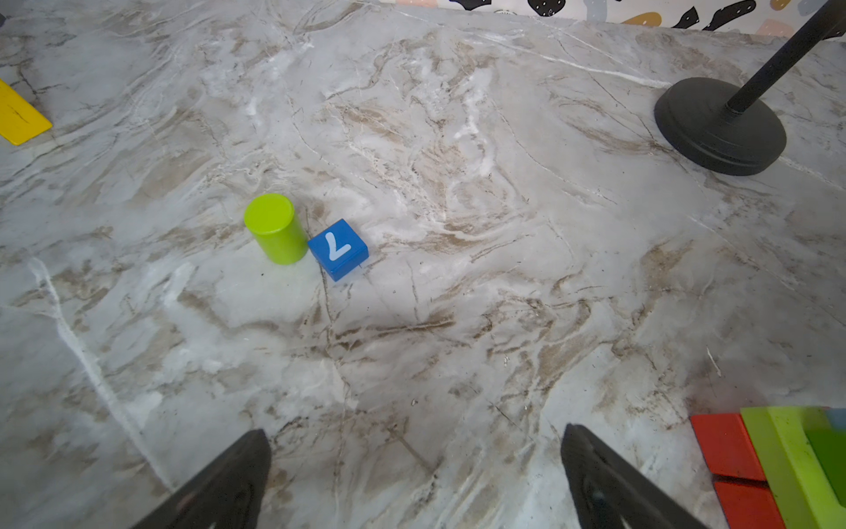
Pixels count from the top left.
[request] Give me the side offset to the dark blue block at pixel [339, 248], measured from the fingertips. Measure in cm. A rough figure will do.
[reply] The side offset from the fingertips to the dark blue block at pixel [339, 248] works out to 5 cm left.
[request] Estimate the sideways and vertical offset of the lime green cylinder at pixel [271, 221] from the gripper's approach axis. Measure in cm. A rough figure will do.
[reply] In the gripper frame, pointing the fingers straight at the lime green cylinder at pixel [271, 221] calls for a shift of 9 cm left and 4 cm up.
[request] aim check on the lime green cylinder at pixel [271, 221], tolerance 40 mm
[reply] No
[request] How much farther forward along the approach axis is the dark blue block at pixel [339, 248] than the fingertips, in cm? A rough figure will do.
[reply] The remaining forward travel before the fingers are even with the dark blue block at pixel [339, 248] is 13 cm.
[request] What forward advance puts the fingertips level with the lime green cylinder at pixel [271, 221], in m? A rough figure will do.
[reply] Projected onto the approach axis, the distance from the fingertips to the lime green cylinder at pixel [271, 221] comes to 0.12 m.
